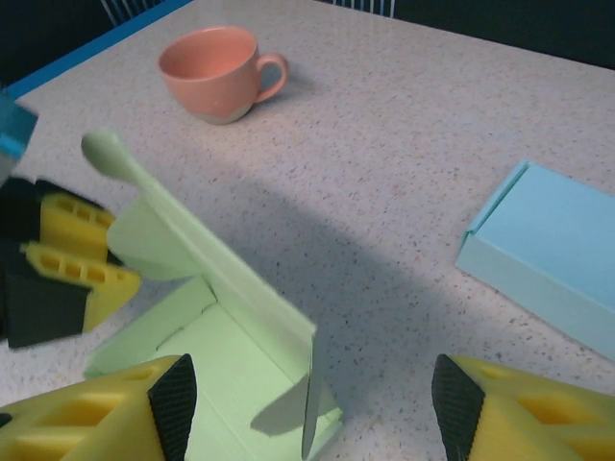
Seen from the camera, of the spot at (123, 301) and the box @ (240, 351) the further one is the box @ (240, 351).
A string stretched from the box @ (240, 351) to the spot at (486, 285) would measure 20.5 cm.
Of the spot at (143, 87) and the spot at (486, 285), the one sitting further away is the spot at (143, 87).
